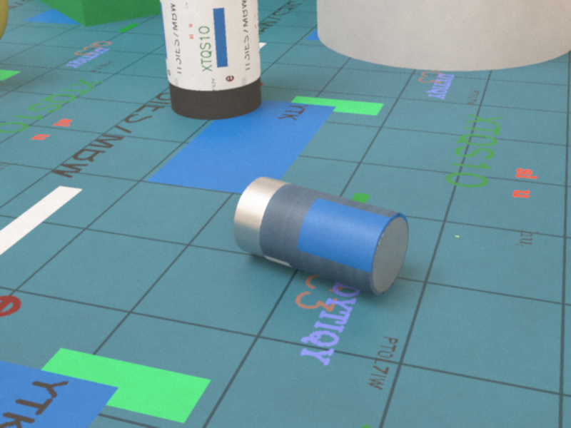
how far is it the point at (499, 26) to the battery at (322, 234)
239 millimetres
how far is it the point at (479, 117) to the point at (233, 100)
118 millimetres
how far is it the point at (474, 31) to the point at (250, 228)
231 millimetres
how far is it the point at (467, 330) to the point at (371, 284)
30 millimetres
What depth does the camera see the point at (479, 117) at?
359 millimetres
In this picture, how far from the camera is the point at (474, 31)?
409 millimetres
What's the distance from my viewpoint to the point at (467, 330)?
215 millimetres
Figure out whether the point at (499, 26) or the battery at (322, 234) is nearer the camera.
the battery at (322, 234)
